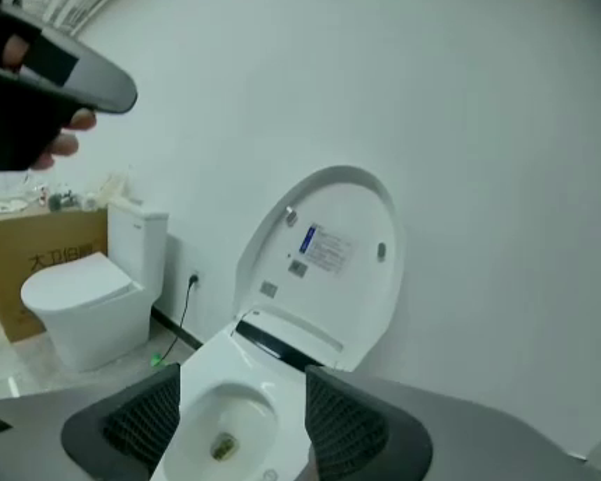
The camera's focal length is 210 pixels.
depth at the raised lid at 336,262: 60.4 cm
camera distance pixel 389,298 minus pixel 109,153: -47.7 cm
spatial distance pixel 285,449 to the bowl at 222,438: 29.6 cm
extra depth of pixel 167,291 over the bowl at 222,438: 49.0 cm
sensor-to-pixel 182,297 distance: 93.0 cm
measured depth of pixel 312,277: 61.5 cm
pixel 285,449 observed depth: 35.5 cm
